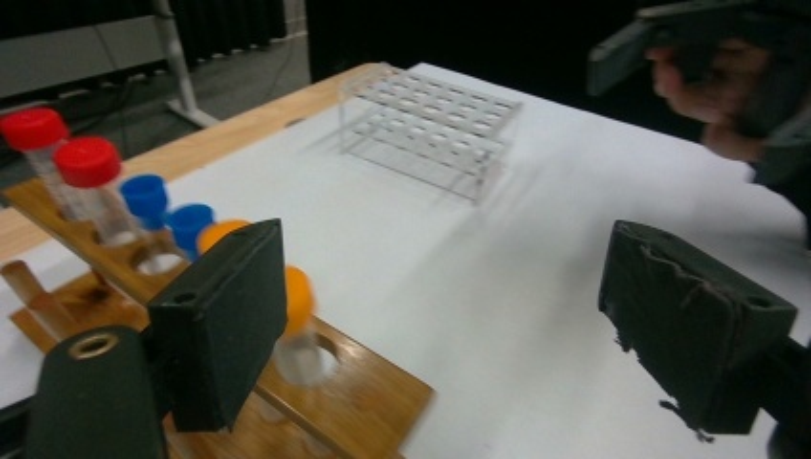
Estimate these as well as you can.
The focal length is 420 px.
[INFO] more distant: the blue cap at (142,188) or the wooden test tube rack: The blue cap
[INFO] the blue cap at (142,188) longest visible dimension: 2.3 cm
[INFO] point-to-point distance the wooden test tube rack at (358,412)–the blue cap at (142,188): 12.4 cm
